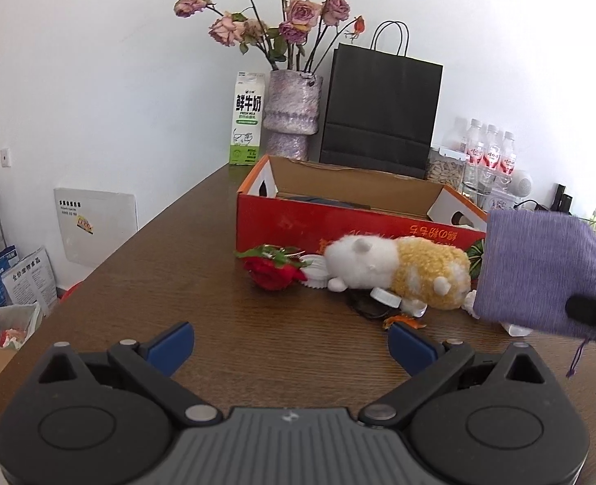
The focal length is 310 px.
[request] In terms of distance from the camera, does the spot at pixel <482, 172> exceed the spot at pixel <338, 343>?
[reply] Yes
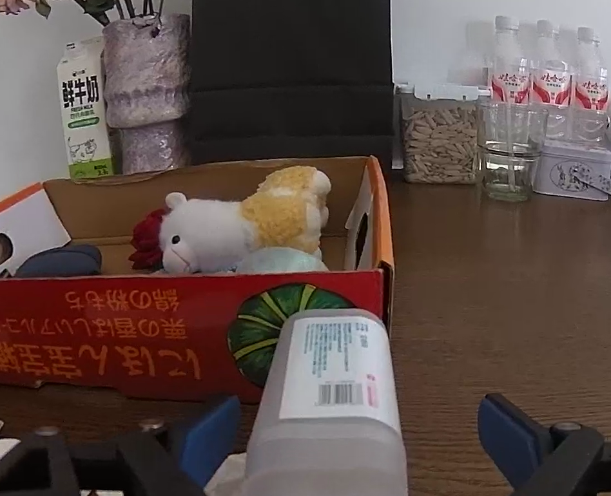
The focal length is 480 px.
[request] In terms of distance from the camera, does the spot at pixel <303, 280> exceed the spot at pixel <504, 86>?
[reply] No
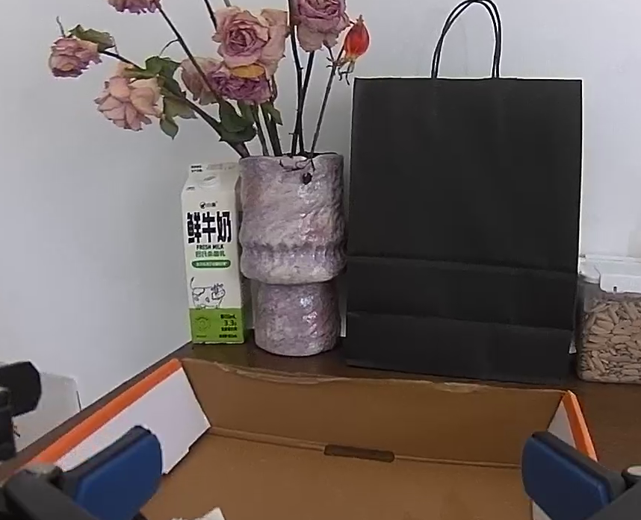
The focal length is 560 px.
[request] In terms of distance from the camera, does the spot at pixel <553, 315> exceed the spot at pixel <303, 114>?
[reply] No
